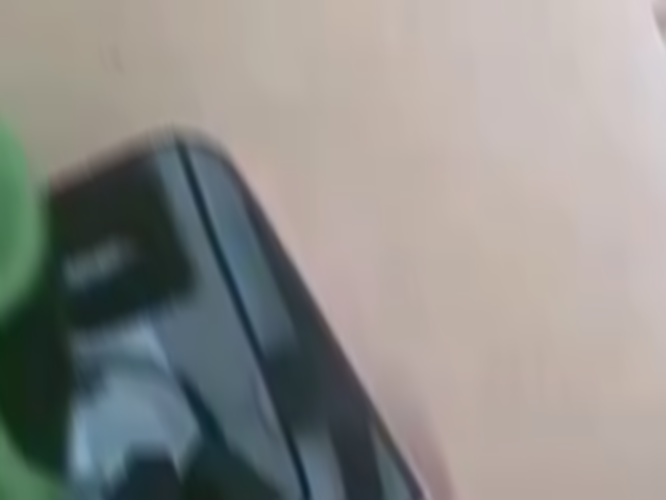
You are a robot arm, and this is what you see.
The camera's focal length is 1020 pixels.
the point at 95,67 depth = 11 cm
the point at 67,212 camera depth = 11 cm
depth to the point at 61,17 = 11 cm
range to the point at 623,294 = 11 cm
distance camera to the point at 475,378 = 11 cm
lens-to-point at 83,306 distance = 10 cm
